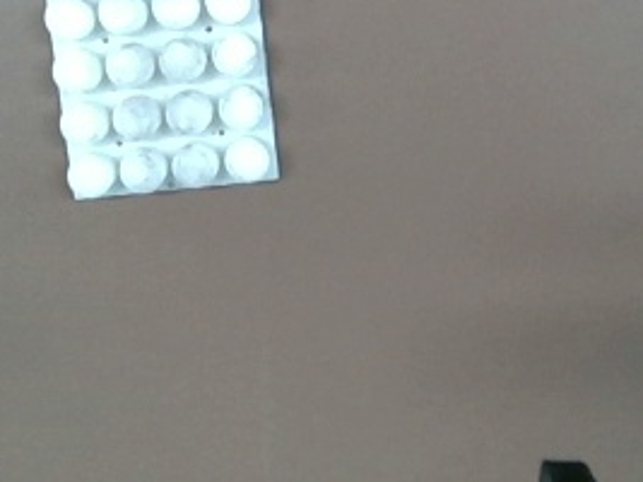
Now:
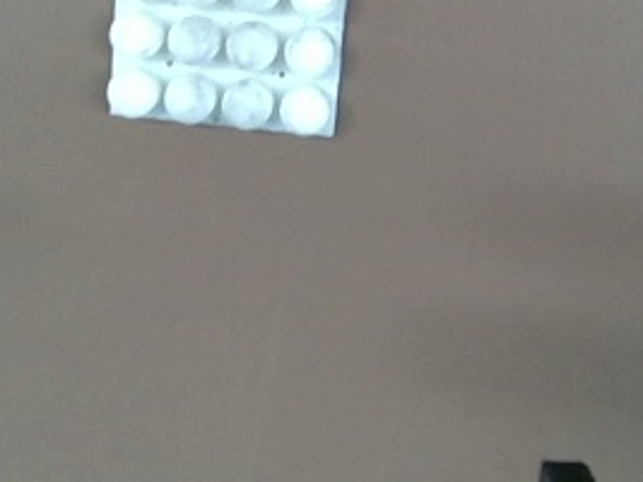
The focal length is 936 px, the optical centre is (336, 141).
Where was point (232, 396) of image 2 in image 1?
[236, 436]
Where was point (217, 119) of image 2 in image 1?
[171, 184]
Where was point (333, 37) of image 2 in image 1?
[260, 90]
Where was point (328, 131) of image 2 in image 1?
[273, 175]
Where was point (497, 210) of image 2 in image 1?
[439, 216]
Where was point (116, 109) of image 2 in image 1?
[79, 194]
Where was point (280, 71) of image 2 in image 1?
[219, 130]
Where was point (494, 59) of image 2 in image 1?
[407, 81]
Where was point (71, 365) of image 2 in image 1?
[82, 438]
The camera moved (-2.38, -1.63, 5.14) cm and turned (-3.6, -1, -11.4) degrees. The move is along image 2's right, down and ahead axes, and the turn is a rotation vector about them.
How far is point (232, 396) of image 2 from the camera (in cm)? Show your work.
In image 1: (236, 436)
Lens distortion: small
Corrected for the turn = (236, 436) rotated by (3.6, 1, 11.4) degrees = (204, 349)
Shift in y = 349 - 396 = -47 px
Pixels from centre = 349 - 141 = 208 px
Depth = (focal length × move down - pixels from centre × move ahead) / shift = (936 × (-1.63) - 208 × 5.14) / (-47) = (-1525.68 - 1069.12) / (-47) = -2594.8 / (-47) = 55.2 cm
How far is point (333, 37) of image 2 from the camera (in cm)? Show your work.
In image 1: (260, 90)
Lens distortion: small
Corrected for the turn = (260, 90) rotated by (3.6, 1, 11.4) degrees = (293, 19)
Shift in x = 293 - 333 = -40 px
Pixels from centre = 293 - 336 = -43 px
Depth = (focal length × move right - pixels from centre × move ahead) / shift = (936 × (-2.38) - (-43) × 5.14) / (-40) = (-2227.68 - (-221.02)) / (-40) = -2006.66 / (-40) = 50.2 cm
